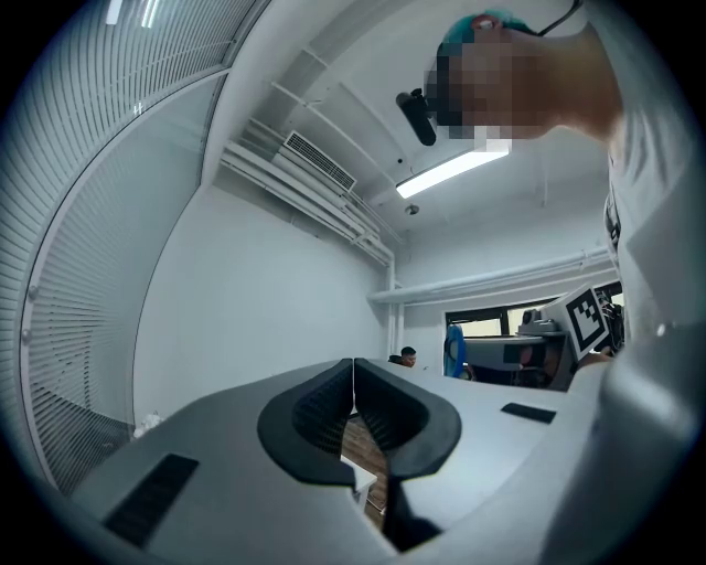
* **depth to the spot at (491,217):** 2.0 m.
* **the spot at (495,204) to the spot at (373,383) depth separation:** 1.9 m.
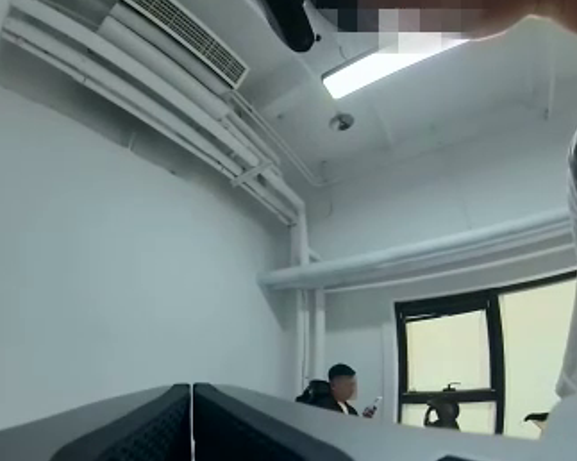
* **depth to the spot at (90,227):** 1.2 m.
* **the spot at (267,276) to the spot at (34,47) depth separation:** 1.7 m.
